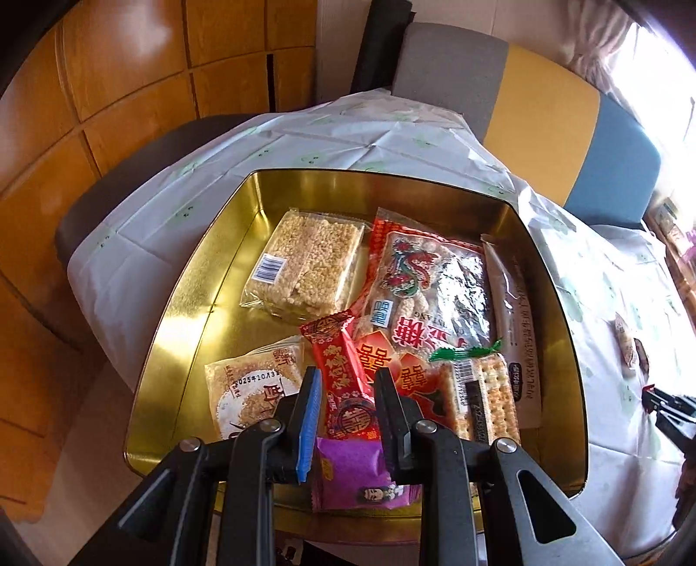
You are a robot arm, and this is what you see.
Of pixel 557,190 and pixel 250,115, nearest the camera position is pixel 250,115.
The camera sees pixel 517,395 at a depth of 6.2 inches.
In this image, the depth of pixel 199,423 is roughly 6.0 inches.
